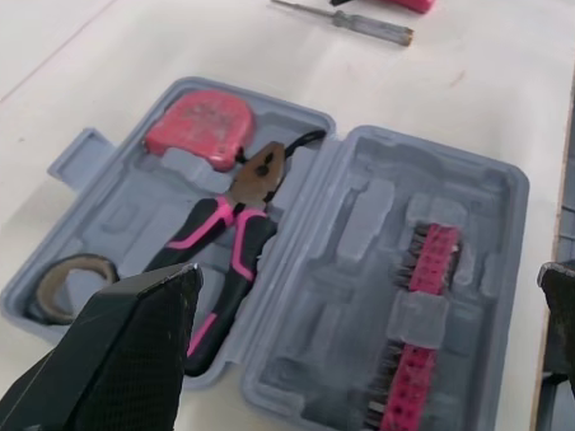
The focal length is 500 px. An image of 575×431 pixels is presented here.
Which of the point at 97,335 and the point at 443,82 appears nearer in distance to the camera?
the point at 97,335

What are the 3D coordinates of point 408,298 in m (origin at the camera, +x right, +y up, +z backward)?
(0.064, -0.044, -0.260)

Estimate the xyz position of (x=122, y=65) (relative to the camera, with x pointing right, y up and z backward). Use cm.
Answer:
(-12.6, 11.5, -40.3)

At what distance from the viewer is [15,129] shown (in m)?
0.362

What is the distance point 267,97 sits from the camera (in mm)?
352

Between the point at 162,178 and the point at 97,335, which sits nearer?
the point at 97,335

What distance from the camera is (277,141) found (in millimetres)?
339

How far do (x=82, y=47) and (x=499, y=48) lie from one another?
342 mm

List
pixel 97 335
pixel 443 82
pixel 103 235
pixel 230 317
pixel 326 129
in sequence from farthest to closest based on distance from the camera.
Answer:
pixel 443 82
pixel 326 129
pixel 103 235
pixel 230 317
pixel 97 335

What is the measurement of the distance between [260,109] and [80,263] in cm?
15.2

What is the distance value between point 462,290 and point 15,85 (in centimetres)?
35.0

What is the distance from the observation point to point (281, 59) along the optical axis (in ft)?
1.329

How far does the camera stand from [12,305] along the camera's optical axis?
261 mm

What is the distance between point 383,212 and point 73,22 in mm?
321

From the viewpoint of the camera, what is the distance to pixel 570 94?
0.382 metres

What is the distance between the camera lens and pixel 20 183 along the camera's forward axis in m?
0.330

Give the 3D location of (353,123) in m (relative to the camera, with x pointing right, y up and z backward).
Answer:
(0.047, 0.065, -0.358)

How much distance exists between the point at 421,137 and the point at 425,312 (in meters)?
0.144

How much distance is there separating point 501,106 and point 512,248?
14.2cm

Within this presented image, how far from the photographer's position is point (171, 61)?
0.405m

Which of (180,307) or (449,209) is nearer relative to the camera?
(180,307)

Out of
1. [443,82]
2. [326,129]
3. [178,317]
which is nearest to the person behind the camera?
[178,317]

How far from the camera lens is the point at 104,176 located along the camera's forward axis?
0.309m
